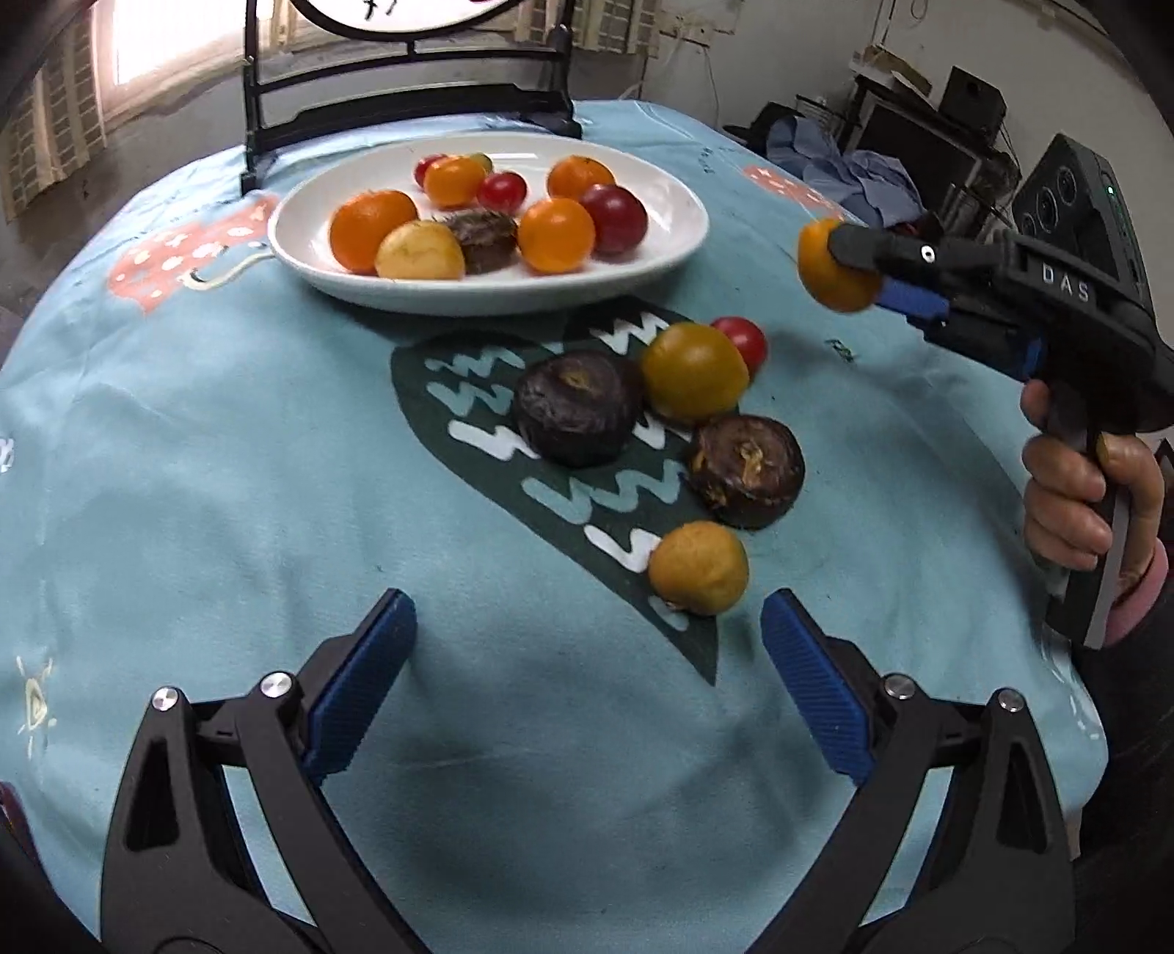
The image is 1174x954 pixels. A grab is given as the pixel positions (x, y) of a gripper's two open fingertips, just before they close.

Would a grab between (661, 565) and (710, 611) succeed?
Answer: No

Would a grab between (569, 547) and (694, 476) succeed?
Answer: No

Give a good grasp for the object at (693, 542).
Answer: [[630, 546], [755, 603]]

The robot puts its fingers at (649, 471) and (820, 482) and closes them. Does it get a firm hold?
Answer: Yes

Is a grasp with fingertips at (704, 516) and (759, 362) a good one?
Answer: No

